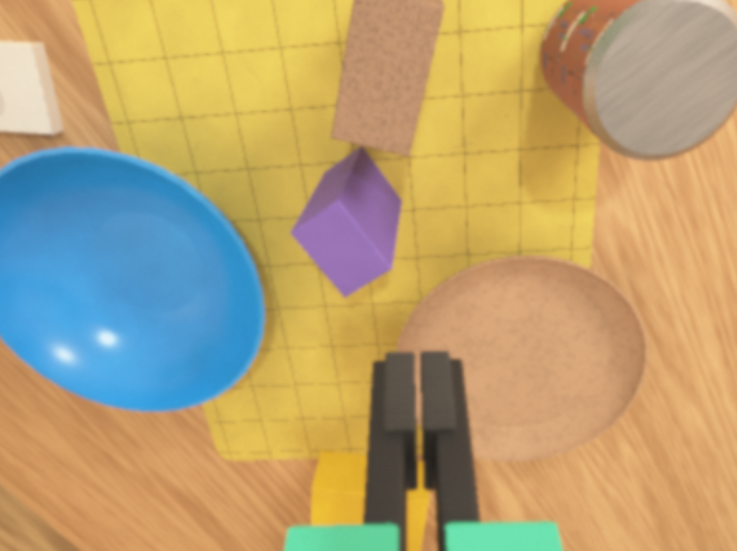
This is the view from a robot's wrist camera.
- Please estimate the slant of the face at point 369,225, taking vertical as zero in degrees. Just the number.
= 1
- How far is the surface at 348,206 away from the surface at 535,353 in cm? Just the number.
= 21.4
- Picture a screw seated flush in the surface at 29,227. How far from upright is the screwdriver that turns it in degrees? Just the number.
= 44
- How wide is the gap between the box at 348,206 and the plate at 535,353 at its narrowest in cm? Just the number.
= 5.7
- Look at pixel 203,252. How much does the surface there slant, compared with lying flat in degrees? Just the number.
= 7
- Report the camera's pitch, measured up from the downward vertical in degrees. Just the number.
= 27
